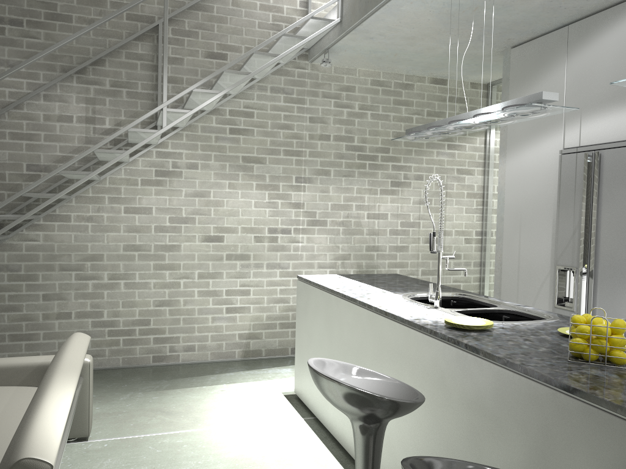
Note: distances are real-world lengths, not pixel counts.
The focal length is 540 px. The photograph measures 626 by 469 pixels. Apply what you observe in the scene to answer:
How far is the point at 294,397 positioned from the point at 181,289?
159 centimetres

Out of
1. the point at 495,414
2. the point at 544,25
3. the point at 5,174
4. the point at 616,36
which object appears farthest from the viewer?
the point at 5,174

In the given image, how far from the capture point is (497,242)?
495cm

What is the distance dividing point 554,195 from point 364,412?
311 centimetres

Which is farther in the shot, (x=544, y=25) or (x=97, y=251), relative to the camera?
(x=97, y=251)

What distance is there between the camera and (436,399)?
2385 mm

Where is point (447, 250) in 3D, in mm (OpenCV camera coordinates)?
(1513, 175, 6085)

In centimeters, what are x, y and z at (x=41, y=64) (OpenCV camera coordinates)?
(-235, -147, 470)

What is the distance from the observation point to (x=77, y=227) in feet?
15.9

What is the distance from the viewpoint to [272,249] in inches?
214

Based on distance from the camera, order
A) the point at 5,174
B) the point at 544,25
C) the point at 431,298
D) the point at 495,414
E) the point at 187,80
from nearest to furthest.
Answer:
the point at 495,414 → the point at 431,298 → the point at 544,25 → the point at 5,174 → the point at 187,80

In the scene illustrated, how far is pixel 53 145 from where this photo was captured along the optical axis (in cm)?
475

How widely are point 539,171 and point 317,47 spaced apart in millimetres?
2333

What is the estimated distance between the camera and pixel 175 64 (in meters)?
5.05

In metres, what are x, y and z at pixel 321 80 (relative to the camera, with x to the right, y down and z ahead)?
(0.08, -1.56, 5.52)

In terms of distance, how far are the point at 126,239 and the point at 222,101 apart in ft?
5.16

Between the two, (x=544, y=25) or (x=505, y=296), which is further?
(x=505, y=296)

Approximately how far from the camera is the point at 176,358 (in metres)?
5.18

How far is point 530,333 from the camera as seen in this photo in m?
2.40

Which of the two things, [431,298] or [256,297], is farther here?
[256,297]

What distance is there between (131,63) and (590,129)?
389cm

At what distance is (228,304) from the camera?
532 centimetres

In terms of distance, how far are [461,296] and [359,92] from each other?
2.88 meters
